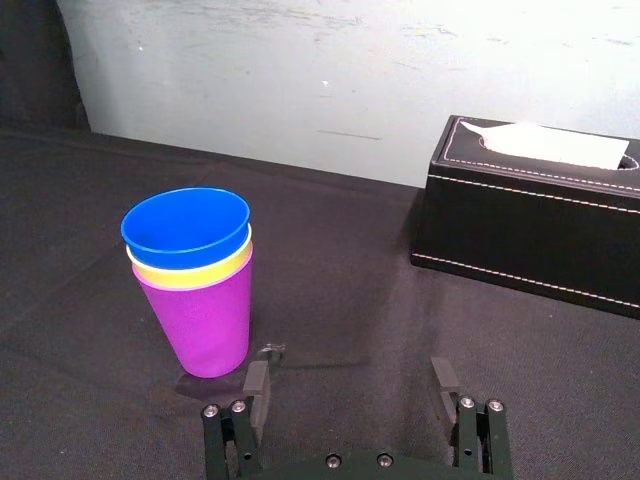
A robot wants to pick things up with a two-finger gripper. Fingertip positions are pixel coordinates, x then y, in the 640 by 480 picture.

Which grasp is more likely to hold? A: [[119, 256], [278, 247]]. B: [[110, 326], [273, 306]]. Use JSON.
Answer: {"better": "A", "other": "slips"}

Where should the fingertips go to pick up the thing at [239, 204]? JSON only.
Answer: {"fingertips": [[112, 279], [270, 246]]}

